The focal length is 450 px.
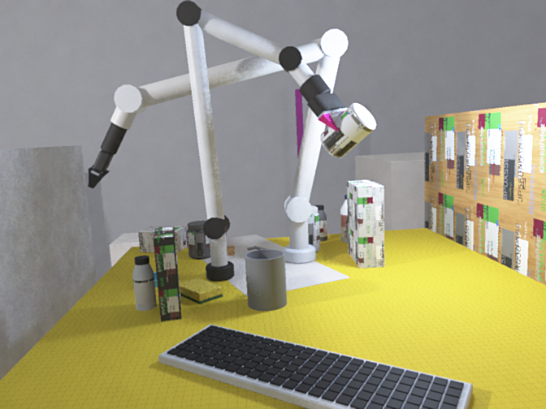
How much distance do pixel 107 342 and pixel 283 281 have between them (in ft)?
1.14

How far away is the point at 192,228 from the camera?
1.28 m

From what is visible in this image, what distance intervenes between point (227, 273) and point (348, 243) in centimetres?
38.2

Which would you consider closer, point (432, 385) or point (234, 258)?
point (432, 385)

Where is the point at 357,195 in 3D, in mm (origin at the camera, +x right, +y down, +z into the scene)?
(210, -23, 1113)

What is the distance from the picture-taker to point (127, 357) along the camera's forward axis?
723mm

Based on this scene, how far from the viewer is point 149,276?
918 mm

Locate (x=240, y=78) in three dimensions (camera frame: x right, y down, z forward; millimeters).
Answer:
(-83, -320, 1131)

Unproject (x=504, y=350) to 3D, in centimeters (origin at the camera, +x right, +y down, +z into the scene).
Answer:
(35.5, 22.4, 69.0)

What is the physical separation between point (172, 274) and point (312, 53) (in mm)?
659

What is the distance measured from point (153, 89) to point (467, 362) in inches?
35.19

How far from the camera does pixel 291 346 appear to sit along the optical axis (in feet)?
2.30

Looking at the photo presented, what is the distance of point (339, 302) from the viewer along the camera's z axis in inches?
36.15

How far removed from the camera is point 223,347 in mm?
706

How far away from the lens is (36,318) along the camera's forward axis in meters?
1.07

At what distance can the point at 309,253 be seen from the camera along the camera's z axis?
3.942 feet

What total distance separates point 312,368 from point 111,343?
1.202 ft

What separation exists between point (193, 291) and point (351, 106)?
0.53 m

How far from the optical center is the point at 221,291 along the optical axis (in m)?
0.98
